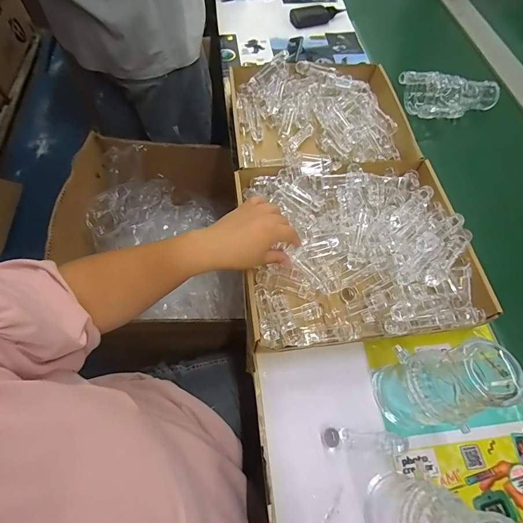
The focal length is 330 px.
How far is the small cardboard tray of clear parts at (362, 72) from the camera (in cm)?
60.3
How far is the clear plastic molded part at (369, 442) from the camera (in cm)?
38.5
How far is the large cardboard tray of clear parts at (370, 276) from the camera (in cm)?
47.5
